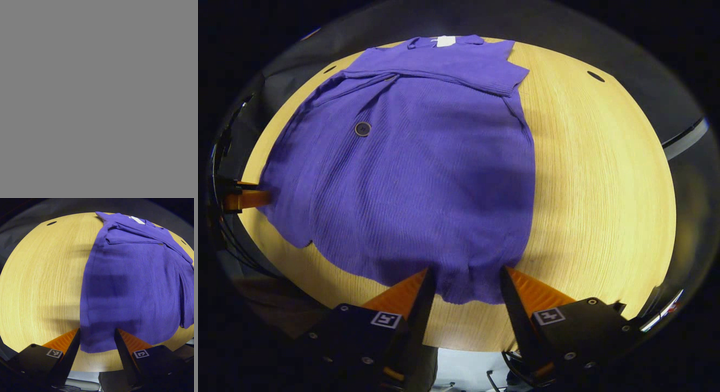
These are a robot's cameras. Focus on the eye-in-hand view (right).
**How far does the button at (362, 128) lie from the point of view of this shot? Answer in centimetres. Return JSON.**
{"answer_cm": 16.4}

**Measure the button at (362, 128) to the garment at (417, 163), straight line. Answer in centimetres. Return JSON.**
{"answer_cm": 8.9}

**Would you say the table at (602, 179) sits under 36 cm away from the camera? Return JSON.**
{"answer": true}

